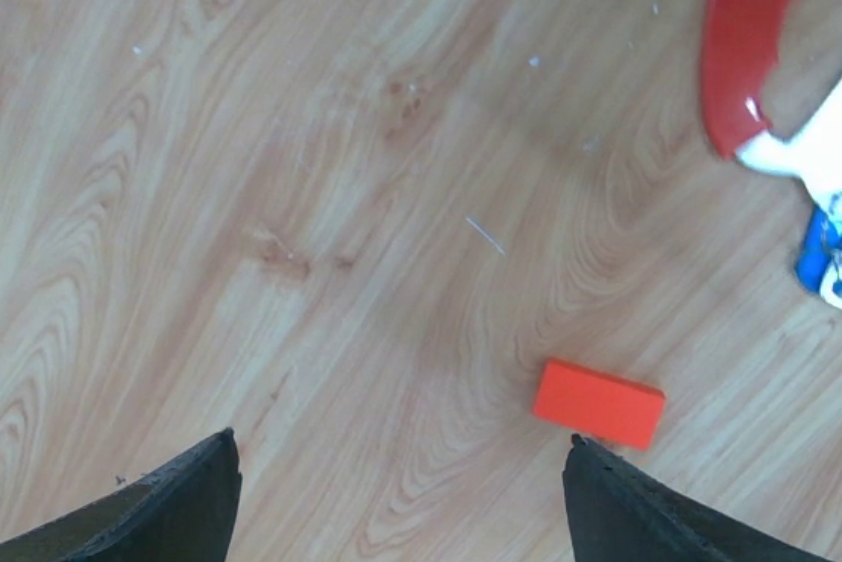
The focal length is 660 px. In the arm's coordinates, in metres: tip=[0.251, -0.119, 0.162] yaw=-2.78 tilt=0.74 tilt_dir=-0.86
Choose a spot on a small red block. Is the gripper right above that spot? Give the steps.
Small red block: pixel (590, 401)
Going straight down, the gripper lands at: (503, 343)
Error right in the image ≈ 0.039 m
Error up in the image ≈ -0.020 m
Image right, in the arm's axes = (cos(yaw), sin(yaw)) = (cos(-2.78), sin(-2.78)) = (-0.935, -0.354)
Image up, in the arm's axes = (-sin(yaw), cos(yaw)) = (0.354, -0.935)
Move = error right · image right + error up · image up = 0.039 · (-0.935, -0.354) + (-0.020) · (0.354, -0.935) = (-0.044, 0.005) m
Target = tip + move = (0.251, -0.119) + (-0.044, 0.005) = (0.207, -0.114) m
Distance to move = √((-0.044)² + 0.005²) = 0.044 m
Lined up (within 0.02 m)? 0.044 ≥ 0.02, so no
